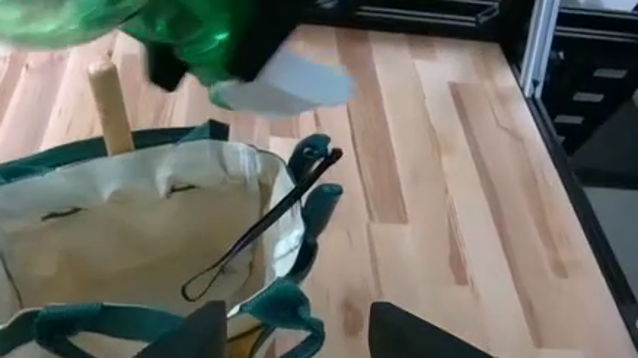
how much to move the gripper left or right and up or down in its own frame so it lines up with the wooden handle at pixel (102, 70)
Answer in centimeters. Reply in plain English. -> Aligning the claw with the wooden handle at pixel (102, 70) in the tool frame takes 9.3 cm to the left and 5.9 cm up.
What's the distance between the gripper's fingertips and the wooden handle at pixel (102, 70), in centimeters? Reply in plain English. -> The distance separating the wooden handle at pixel (102, 70) from the fingertips is 20.3 cm.
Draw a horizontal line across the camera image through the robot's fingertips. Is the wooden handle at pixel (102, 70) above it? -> Yes.
